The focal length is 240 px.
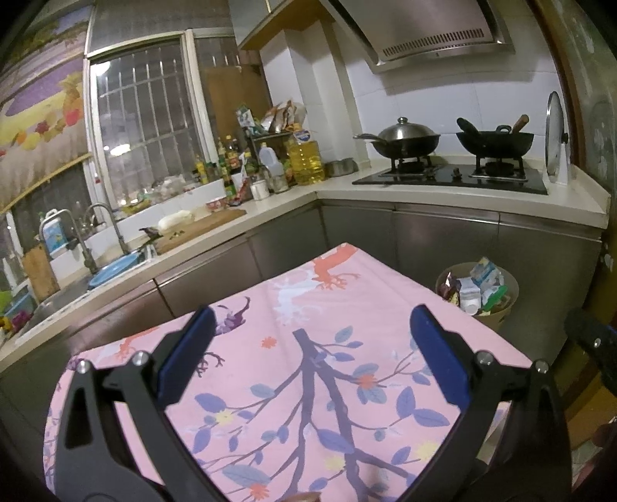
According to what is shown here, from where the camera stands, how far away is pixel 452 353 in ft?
0.24

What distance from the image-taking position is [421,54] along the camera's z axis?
2.425 ft

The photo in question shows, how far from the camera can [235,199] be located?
1.21 metres

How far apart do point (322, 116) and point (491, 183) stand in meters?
1.05

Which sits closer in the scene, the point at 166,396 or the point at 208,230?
the point at 166,396

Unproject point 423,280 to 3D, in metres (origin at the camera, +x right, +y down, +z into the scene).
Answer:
(0.409, 0.128, 0.798)

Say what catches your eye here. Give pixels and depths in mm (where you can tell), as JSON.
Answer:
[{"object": "beige trash bin", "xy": [501, 315], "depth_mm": 356}, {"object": "sink", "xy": [63, 299]}, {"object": "pink floral tablecloth", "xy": [309, 386], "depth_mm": 322}]

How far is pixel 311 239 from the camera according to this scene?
3.511 ft

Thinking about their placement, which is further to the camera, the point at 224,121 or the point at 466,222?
the point at 224,121

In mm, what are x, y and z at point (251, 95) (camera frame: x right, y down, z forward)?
(-406, -1008, 1347)

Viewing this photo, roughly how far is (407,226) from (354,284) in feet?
1.20

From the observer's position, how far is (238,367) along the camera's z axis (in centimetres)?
37.7

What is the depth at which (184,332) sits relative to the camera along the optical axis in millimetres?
85

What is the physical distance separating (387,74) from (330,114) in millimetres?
432

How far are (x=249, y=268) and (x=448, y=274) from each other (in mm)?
678

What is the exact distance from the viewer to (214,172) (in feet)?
4.08

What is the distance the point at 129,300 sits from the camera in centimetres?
58.7

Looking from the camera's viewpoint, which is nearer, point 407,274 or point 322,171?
point 407,274
